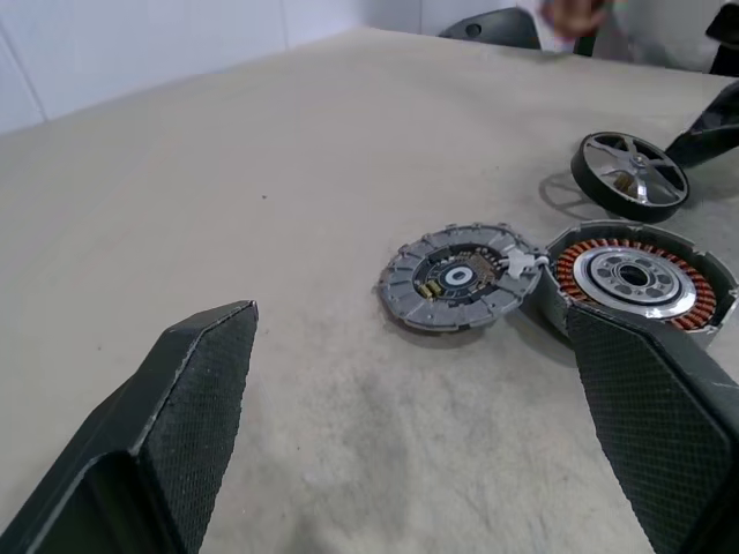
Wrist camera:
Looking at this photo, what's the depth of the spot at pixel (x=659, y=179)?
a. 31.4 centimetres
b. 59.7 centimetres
a
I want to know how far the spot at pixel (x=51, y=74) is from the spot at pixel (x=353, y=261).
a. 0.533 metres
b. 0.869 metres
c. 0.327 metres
a
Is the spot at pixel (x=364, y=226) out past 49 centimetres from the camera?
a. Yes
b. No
b
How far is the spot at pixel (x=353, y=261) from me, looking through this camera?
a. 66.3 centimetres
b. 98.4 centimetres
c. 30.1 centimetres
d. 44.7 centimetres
c
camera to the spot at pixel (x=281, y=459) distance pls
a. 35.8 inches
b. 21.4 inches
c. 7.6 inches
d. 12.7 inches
c
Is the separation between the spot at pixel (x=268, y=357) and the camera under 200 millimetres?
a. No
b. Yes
a
